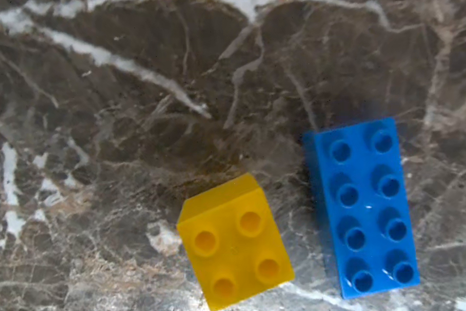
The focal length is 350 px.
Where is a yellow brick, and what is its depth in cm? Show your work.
Pixel: (235, 249)
Opposite edges: (189, 260), (276, 225)
Apparent span = √((276 - 189)² + (260 - 225)²) = 94 px
True span ≈ 3.2 cm
Depth = focal length · true span / apparent span = 350 · 3.2 / 94 = 11.9 cm
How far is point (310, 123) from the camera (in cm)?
15.6
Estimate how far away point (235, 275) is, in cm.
12.1
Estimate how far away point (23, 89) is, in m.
0.155
